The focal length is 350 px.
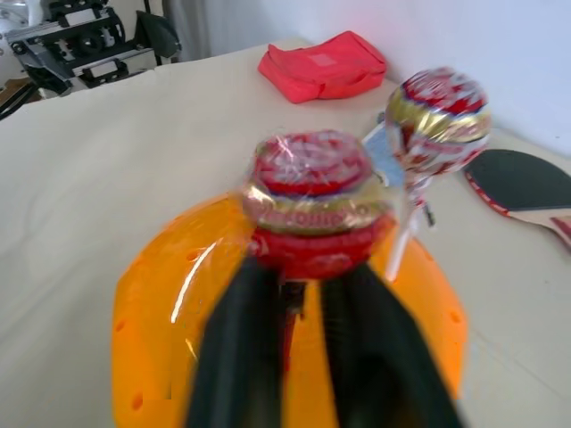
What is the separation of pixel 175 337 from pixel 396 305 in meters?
0.10

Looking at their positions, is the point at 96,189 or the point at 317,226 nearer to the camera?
the point at 317,226

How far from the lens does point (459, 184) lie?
43.4 centimetres

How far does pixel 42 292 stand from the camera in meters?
0.33

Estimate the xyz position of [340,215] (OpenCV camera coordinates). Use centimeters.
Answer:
(1.2, 0.0, 6.8)

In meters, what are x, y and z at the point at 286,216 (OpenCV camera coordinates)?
(0.001, 0.000, 0.068)

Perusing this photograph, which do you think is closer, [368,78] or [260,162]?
[260,162]

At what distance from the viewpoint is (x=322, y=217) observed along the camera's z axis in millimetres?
67

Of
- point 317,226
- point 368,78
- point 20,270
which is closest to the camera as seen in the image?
point 317,226

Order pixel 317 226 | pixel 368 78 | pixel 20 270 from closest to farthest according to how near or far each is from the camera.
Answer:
pixel 317 226 < pixel 20 270 < pixel 368 78

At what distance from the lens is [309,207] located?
0.07m

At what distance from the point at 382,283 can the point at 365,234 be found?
0.01 metres

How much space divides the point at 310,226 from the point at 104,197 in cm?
40.9

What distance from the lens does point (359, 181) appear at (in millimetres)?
72

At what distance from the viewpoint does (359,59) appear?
661 mm

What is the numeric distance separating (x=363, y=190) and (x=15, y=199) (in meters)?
0.47

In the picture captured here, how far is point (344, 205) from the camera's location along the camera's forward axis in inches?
2.70

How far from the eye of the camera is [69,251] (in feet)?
1.18

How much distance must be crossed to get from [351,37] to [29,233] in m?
0.65

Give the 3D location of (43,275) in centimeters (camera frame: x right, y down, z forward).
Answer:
(-23.0, 6.0, 33.7)

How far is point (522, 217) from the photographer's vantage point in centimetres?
39.5

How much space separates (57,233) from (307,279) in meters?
0.39
